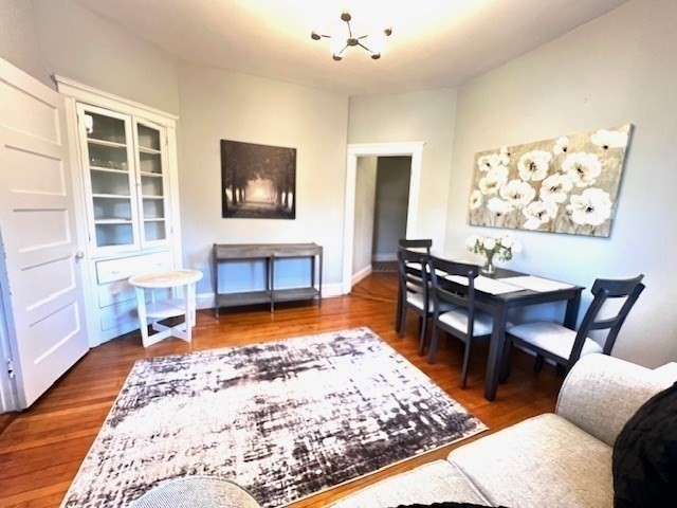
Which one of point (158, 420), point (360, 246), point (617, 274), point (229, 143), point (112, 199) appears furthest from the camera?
point (360, 246)

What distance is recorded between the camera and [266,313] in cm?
355

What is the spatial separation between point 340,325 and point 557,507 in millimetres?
2496

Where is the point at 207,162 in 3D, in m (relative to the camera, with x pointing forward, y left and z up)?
(3.42, 1.53, 1.07)

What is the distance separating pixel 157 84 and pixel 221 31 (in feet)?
3.06

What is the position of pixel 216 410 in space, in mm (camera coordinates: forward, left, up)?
(1854, 776, -990)

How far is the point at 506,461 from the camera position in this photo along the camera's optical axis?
1.02 m

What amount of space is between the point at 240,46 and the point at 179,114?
3.37 ft

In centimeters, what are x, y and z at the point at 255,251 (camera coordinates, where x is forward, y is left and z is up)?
(353, 100, 3)

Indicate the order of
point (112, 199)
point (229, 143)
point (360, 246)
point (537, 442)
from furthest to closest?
point (360, 246), point (229, 143), point (112, 199), point (537, 442)

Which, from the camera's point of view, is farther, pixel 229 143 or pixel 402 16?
pixel 229 143

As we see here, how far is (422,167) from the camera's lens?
3.87 meters

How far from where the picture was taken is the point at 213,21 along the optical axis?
7.96 ft

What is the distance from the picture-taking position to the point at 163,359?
8.02ft

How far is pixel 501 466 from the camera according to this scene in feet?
3.29

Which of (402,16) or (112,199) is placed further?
(112,199)

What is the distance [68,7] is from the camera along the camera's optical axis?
2234 millimetres

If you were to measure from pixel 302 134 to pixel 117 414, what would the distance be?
11.0 ft

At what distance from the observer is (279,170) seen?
12.3ft

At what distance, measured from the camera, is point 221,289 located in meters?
3.69

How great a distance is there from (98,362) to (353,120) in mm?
3873

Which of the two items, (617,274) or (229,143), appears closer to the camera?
(617,274)

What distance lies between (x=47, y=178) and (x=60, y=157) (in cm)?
24
